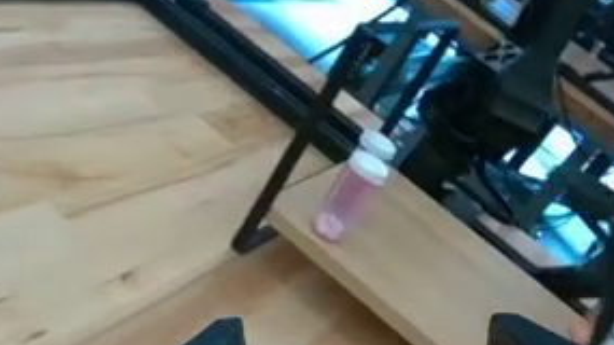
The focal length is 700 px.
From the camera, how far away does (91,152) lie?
0.495 metres

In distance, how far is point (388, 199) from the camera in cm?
57.5

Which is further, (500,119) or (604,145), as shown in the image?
(604,145)

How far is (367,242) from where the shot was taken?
1.638 ft

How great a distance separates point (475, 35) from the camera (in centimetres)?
191.4

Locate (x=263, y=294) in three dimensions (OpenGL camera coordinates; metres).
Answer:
(-0.029, -0.082, -0.467)

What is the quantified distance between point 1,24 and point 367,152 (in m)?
0.326

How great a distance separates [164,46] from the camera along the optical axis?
0.709m

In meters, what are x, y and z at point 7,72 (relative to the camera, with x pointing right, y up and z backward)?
(-0.222, 0.074, -0.522)

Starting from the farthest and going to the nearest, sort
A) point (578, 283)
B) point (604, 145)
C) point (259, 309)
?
point (604, 145)
point (578, 283)
point (259, 309)

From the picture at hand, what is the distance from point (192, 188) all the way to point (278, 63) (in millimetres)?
282

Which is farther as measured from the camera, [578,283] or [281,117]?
[281,117]

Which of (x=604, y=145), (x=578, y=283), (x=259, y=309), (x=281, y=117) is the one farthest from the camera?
(x=604, y=145)

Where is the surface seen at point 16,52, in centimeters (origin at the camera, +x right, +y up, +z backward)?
(-22.8, 9.3, -55.2)

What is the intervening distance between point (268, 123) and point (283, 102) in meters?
0.036

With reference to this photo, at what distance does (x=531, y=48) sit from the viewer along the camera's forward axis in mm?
606

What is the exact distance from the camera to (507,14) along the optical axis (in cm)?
203.7

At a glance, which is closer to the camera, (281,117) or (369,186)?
(369,186)

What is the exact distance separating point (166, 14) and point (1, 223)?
1.346 feet

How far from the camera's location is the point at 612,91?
1989 millimetres

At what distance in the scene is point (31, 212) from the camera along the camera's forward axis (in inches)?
16.30

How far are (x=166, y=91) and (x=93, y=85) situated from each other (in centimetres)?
7.6

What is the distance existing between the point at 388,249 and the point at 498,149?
0.196 metres
